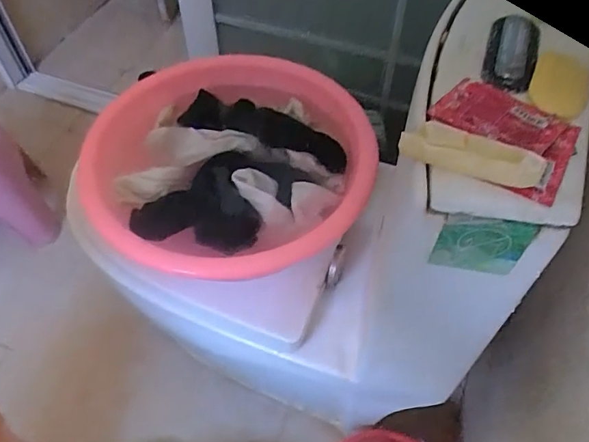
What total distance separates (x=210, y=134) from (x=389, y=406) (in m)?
0.489

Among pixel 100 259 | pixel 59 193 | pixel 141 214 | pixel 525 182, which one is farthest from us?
pixel 59 193

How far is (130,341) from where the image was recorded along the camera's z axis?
44.13 inches

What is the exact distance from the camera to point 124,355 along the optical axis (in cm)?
110.6

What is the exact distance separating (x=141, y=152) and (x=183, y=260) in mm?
213

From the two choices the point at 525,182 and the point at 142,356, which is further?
the point at 142,356

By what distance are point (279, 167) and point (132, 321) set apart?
0.655 m

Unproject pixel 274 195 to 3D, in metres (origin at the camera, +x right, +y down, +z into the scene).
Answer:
(-0.027, -0.035, 0.671)

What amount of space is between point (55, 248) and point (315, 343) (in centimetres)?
88.9

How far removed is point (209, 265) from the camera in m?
0.577

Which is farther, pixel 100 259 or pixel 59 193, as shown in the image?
pixel 59 193

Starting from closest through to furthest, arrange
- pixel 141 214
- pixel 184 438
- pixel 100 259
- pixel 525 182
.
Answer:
1. pixel 525 182
2. pixel 141 214
3. pixel 100 259
4. pixel 184 438

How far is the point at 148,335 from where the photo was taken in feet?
3.660

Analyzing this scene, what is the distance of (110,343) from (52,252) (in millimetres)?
320

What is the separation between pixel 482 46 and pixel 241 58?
0.418 metres

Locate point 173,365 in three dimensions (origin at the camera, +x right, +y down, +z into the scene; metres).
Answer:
(-0.262, 0.312, 1.088)

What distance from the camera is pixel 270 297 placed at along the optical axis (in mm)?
696

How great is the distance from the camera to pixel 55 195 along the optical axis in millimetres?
1484

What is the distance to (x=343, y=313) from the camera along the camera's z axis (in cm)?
66.8

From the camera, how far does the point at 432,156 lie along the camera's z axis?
0.358 meters

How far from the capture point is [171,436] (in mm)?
1021

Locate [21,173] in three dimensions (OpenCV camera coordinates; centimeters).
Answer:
(-74.5, -13.1, 138.0)
